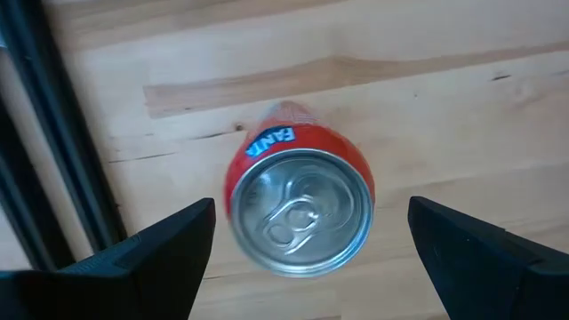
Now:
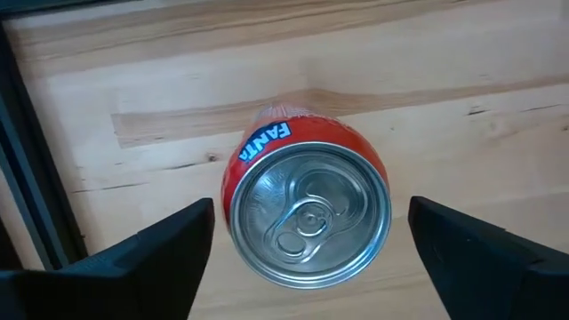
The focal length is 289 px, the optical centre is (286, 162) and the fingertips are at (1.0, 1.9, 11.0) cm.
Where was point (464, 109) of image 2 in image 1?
[488, 75]
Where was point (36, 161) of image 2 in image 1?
[75, 132]
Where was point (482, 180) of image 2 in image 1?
[505, 145]
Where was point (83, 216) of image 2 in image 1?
[118, 185]
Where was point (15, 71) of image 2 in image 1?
[53, 45]
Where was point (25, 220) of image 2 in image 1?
[67, 189]
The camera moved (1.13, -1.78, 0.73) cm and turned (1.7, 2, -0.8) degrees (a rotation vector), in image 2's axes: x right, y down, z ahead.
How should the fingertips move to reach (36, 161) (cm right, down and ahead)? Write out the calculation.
In image 1: (75, 132)
Lens distortion: small
Without the rotation = (75, 132) rotated by (-1.7, -2, 0.8) degrees = (60, 137)
Shift in x = 60 - 36 = 24 px
Pixels from centre = 60 - 286 = -226 px
Depth = (focal length × move right - pixels from centre × move ahead) / shift = (289 × 1.13 - (-226) × 0.73) / 24 = (326.57 - (-164.98)) / 24 = 491.55 / 24 = 20.5 cm
Right of the camera ≈ -18.1 cm
Down from the camera ≈ -0.1 cm
Offset = (right, down, depth) - fingertips = (-18.1, -0.1, 20.5) - (1.0, 1.9, 11.0) = (-19.1, -2.0, 9.5) cm
Would closing now pinch that exact spot? no
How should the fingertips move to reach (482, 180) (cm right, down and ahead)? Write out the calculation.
In image 1: (505, 145)
Lens distortion: small
Without the rotation = (505, 145) rotated by (-1.7, -2, 0.8) degrees = (489, 157)
Shift in y = 157 - 180 = -23 px
Pixels from centre = 157 - 162 = -5 px
Depth = (focal length × move down - pixels from centre × move ahead) / shift = (289 × (-1.78) - (-5) × 0.73) / (-23) = (-514.42 - (-3.65)) / (-23) = -510.77 / (-23) = 22.2 cm
Right of the camera = (x - centre x) × depth / focal length = (482 - 286) × 22.2 / 289 = 15.1 cm
Down from the camera = (y - centre y) × depth / focal length = (180 - 162) × 22.2 / 289 = 1.4 cm
Offset = (right, down, depth) - fingertips = (15.1, 1.4, 22.2) - (1.0, 1.9, 11.0) = (14.1, -0.5, 11.2) cm
Would closing now pinch that exact spot? no
